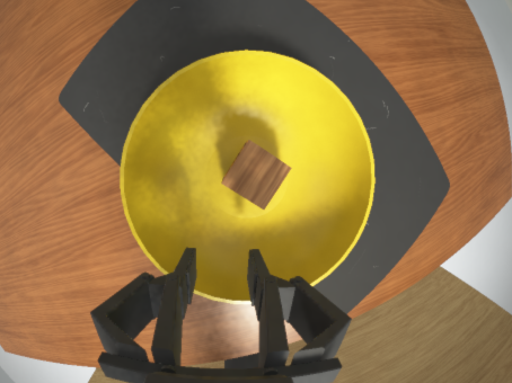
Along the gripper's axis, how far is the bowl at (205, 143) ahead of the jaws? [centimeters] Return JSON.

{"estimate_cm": 5.1}

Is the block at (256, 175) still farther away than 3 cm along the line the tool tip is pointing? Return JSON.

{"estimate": false}

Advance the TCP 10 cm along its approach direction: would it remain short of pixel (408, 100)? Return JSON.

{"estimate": false}

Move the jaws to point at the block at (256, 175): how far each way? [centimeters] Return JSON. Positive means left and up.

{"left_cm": -2.4, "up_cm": 6.0}

